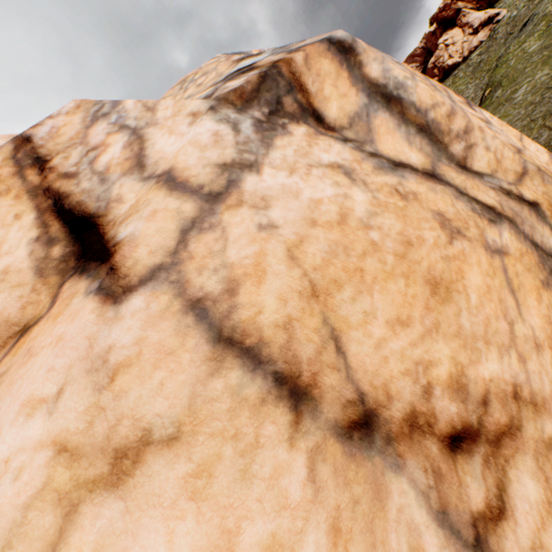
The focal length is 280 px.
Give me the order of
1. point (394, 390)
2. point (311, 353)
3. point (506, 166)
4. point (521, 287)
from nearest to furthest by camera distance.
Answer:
point (311, 353), point (394, 390), point (521, 287), point (506, 166)

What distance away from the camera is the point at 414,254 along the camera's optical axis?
10.4 feet

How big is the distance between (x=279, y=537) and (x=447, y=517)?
1.41m

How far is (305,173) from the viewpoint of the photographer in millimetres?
3432

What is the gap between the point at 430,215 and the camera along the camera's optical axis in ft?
12.0

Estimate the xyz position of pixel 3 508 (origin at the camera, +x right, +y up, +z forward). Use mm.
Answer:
(-1509, -1285, 1525)

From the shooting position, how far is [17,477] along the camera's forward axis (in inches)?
62.9

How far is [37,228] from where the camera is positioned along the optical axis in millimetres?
3086

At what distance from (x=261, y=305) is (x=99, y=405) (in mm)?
1302

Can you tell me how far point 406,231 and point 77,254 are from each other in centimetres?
370

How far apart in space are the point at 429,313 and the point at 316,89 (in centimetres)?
371

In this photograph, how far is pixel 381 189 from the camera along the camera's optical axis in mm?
3676

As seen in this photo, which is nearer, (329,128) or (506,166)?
(329,128)

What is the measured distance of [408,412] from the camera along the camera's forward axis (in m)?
2.44

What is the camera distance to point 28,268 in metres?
2.88

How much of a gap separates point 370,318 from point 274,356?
1081mm

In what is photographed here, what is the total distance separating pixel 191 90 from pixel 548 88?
25023 millimetres

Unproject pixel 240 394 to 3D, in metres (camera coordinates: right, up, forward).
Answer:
(-0.25, -0.83, 1.94)

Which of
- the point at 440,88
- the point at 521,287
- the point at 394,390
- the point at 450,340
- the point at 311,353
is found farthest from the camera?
the point at 440,88

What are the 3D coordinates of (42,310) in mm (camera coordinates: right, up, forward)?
(-2194, -320, 2596)

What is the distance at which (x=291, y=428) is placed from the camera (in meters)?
1.94

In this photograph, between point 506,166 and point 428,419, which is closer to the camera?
point 428,419

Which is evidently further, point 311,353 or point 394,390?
point 394,390
